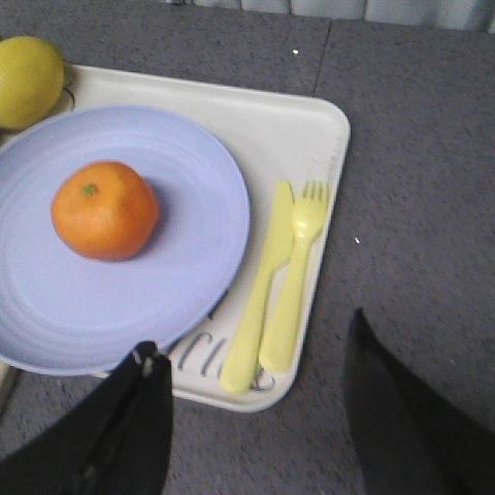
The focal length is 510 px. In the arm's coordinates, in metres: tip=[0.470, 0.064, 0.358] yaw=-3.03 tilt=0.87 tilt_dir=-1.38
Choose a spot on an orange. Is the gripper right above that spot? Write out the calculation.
Orange: at (104, 208)
Where the gripper would land: (290, 468)
Error right in the picture ≈ -0.111 m
Error up in the picture ≈ 0.149 m
Picture right, in the arm's axes = (cos(yaw), sin(yaw)) = (cos(-3.03), sin(-3.03)) = (-0.994, -0.111)
Picture up, in the arm's axes = (-sin(yaw), cos(yaw)) = (0.111, -0.994)
Move = error right · picture right + error up · picture up = -0.111 · (-0.994, -0.111) + 0.149 · (0.111, -0.994) = (0.127, -0.136) m
New position = tip + move = (0.470, 0.064) + (0.127, -0.136) = (0.597, -0.072) m
Distance to move = √(0.127² + (-0.136)²) = 0.186 m
Lined up (within 0.02 m)? 0.186 ≥ 0.02, so no
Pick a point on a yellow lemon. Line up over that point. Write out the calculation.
Yellow lemon: at (17, 77)
Where the gripper would land: (290, 468)
Error right in the picture ≈ -0.196 m
Error up in the picture ≈ 0.277 m
Picture right, in the arm's axes = (cos(yaw), sin(yaw)) = (cos(-3.03), sin(-3.03)) = (-0.994, -0.111)
Picture up, in the arm's axes = (-sin(yaw), cos(yaw)) = (0.111, -0.994)
Move = error right · picture right + error up · picture up = -0.196 · (-0.994, -0.111) + 0.277 · (0.111, -0.994) = (0.226, -0.254) m
New position = tip + move = (0.470, 0.064) + (0.226, -0.254) = (0.696, -0.190) m
Distance to move = √(0.226² + (-0.254)²) = 0.340 m
Lined up already (within 0.02 m)? 0.340 ≥ 0.02, so no
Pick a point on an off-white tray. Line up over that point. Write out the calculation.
Off-white tray: at (281, 136)
Where the gripper would land: (290, 468)
Error right in the picture ≈ 0.006 m
Error up in the picture ≈ 0.249 m
Picture right, in the arm's axes = (cos(yaw), sin(yaw)) = (cos(-3.03), sin(-3.03)) = (-0.994, -0.111)
Picture up, in the arm's axes = (-sin(yaw), cos(yaw)) = (0.111, -0.994)
Move = error right · picture right + error up · picture up = 0.006 · (-0.994, -0.111) + 0.249 · (0.111, -0.994) = (0.022, -0.248) m
New position = tip + move = (0.470, 0.064) + (0.022, -0.248) = (0.492, -0.184) m
Distance to move = √(0.022² + (-0.248)²) = 0.249 m
Lined up already (within 0.02 m)? 0.249 ≥ 0.02, so no
